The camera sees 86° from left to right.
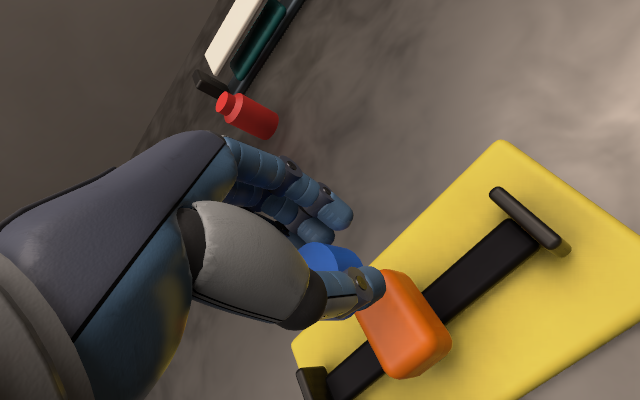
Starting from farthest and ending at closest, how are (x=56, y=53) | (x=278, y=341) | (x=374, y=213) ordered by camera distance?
(x=56, y=53), (x=278, y=341), (x=374, y=213)

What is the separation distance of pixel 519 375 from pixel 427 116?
175 mm

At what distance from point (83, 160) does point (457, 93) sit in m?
1.736

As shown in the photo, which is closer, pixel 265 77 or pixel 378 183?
pixel 378 183

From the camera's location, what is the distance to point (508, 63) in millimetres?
226

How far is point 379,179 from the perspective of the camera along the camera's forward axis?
275mm

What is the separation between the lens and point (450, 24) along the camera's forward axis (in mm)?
268

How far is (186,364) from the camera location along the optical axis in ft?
1.318

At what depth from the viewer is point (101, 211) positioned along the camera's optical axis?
64 millimetres

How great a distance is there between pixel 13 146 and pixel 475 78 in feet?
5.833

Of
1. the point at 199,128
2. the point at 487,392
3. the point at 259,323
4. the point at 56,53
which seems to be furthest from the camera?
the point at 56,53

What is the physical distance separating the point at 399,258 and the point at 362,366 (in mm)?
72

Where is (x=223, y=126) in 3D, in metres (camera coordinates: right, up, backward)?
(-0.142, 0.108, -0.508)

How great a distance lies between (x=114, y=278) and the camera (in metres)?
0.058

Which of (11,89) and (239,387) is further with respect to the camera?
(11,89)

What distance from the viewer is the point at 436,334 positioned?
0.168 meters

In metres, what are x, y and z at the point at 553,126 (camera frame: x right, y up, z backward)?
(0.133, 0.042, -0.197)

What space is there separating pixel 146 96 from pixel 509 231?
1.603m

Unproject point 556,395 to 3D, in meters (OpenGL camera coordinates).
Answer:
(0.113, -0.093, -0.164)

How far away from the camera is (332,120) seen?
1.103 feet

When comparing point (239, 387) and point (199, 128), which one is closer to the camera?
point (239, 387)

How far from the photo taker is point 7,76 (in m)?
1.238

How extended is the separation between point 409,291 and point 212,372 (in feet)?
0.895
